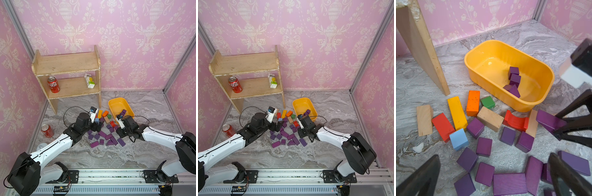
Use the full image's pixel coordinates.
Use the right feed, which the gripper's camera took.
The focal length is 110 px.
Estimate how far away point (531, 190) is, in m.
0.206
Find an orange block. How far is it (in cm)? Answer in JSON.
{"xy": [473, 105], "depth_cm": 27.3}
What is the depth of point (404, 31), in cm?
25.3
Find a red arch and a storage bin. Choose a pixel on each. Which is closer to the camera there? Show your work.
Red arch: pixel (515, 120), depth ≈ 28.1 cm
Storage bin: pixel (474, 56), depth ≈ 34.8 cm
Depths: 28.1 < 34.8
Answer: red arch
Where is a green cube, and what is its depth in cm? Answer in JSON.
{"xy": [487, 101], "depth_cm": 30.0}
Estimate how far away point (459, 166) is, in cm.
22.8
